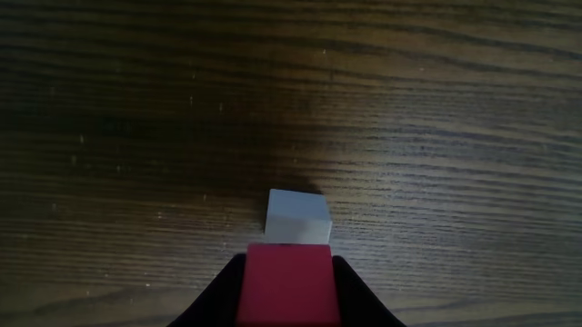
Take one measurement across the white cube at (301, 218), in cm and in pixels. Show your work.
Physical size ≈ 2.5 cm
Opposite edges: (267, 215), (331, 221)
Apparent size = √((331 − 267)² + (221 − 215)²) = 64 px
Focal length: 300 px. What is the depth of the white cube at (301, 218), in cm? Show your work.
Depth = focal length × physical size ÷ apparent size = 300 × 2.5 ÷ 64 = 11.7 cm
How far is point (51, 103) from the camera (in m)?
0.127
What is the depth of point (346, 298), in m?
0.072
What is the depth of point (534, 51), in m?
0.122
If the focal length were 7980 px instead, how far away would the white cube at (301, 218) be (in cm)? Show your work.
Depth = focal length × physical size ÷ apparent size = 7980 × 2.5 ÷ 64 = 311.7 cm
